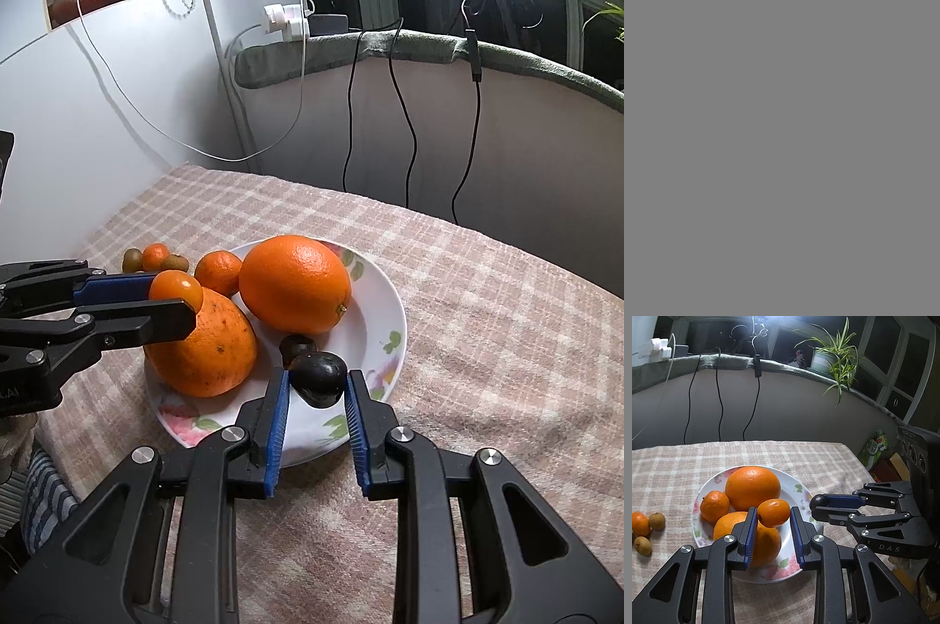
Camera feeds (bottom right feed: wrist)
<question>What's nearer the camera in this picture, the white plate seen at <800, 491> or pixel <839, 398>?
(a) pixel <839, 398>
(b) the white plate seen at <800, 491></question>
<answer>b</answer>
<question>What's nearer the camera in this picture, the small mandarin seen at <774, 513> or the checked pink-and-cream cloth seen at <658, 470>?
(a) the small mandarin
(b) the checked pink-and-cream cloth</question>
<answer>a</answer>
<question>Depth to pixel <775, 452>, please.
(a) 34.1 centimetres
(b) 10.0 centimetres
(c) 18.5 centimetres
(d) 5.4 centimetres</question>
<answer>a</answer>
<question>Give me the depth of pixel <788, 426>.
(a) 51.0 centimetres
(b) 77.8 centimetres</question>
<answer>a</answer>
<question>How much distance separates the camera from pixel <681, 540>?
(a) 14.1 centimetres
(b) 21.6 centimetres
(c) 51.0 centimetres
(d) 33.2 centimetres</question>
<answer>a</answer>
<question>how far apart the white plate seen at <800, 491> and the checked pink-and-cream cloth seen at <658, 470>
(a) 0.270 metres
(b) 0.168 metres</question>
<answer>a</answer>
